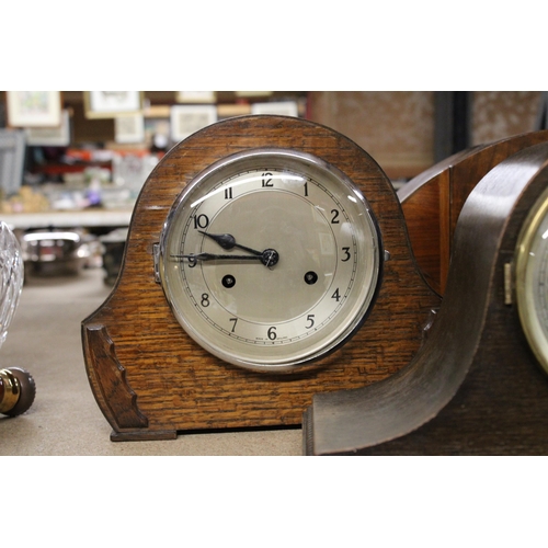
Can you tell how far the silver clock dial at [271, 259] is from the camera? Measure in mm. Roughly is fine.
722 millimetres
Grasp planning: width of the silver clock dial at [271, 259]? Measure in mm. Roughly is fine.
153 millimetres
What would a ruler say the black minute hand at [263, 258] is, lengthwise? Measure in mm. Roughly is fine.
75 millimetres
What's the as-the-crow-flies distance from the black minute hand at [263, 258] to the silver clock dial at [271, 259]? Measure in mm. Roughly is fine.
5 millimetres
